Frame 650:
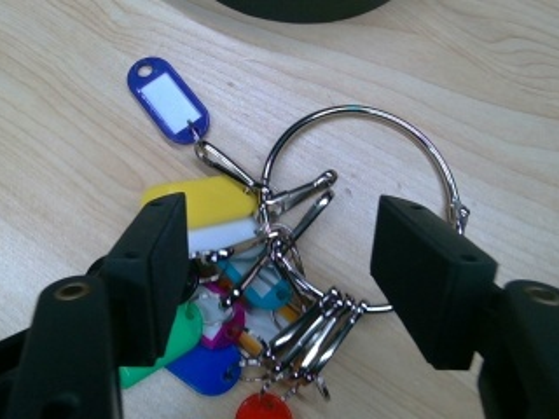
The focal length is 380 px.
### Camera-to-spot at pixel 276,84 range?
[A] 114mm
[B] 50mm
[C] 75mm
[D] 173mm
D

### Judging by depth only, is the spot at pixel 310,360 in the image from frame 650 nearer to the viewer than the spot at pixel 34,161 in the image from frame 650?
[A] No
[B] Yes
B

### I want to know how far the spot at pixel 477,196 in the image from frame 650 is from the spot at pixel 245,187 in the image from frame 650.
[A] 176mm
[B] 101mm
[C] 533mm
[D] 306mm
B

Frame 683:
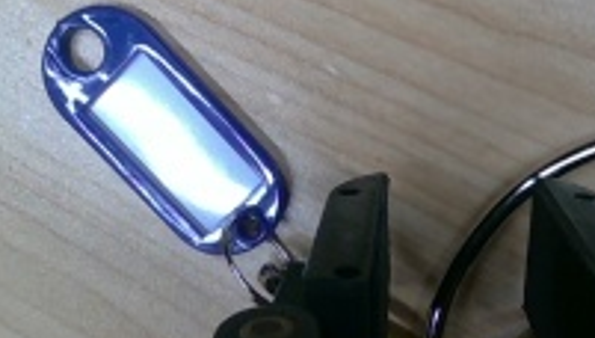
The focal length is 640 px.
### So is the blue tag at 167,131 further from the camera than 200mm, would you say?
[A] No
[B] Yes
A

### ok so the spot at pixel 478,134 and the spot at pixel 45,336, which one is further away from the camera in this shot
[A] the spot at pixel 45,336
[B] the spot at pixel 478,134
A

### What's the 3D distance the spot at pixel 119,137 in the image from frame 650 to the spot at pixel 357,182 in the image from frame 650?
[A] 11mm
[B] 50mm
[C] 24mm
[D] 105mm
D

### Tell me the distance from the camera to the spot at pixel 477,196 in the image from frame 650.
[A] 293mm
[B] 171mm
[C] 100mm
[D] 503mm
B

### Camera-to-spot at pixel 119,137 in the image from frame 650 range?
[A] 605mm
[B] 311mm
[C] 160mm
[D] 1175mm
C

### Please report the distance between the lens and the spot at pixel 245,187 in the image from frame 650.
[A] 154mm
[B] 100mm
A

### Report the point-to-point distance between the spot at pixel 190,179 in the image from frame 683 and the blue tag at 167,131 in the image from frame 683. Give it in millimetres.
9mm

